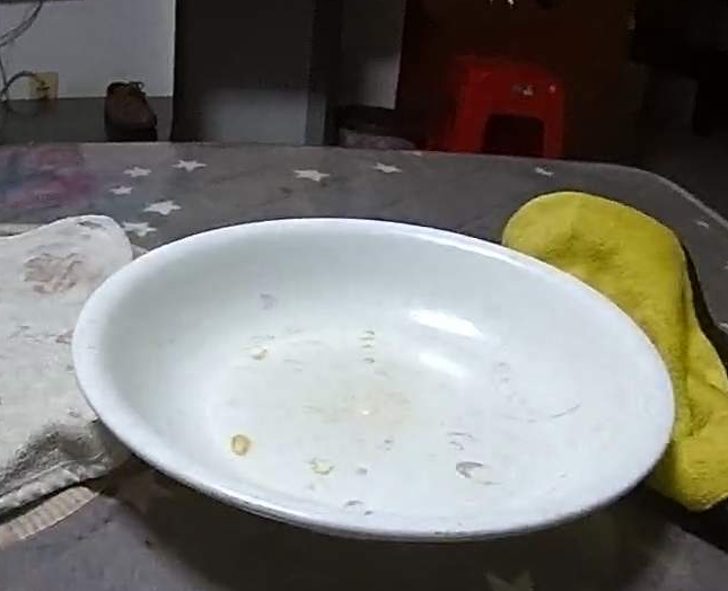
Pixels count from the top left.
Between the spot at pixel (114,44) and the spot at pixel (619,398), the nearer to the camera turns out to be the spot at pixel (619,398).
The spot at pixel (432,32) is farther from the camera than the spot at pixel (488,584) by 2.13 meters.
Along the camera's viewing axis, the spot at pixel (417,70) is 2.41 meters out.
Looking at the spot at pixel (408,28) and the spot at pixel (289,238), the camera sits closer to the spot at pixel (289,238).
